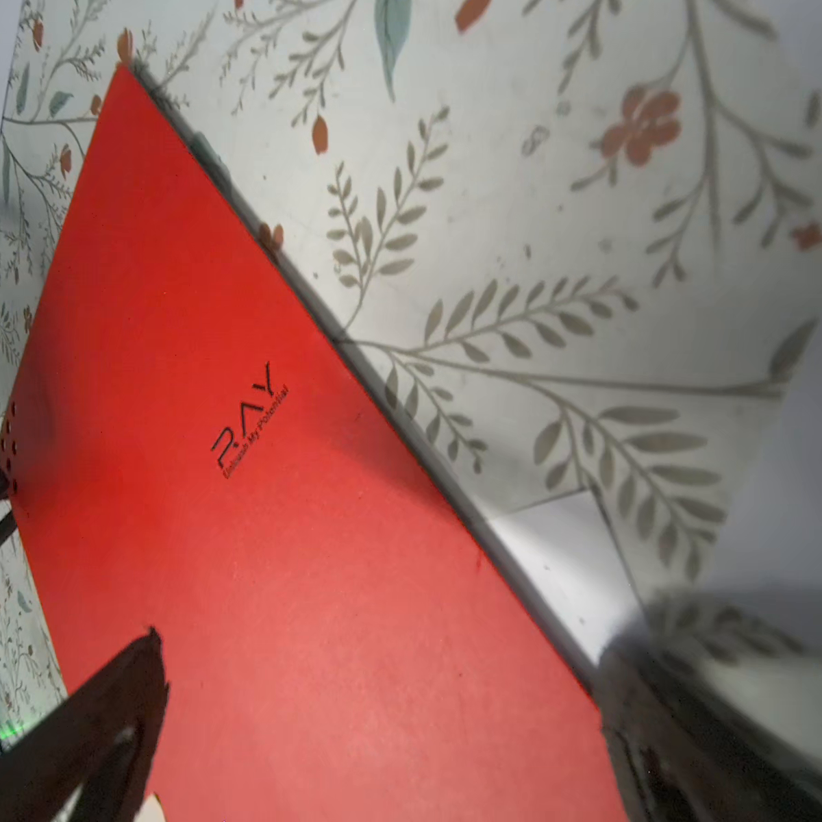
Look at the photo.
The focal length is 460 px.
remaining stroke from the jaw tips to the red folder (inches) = 2.8
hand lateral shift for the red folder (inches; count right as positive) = -2.1
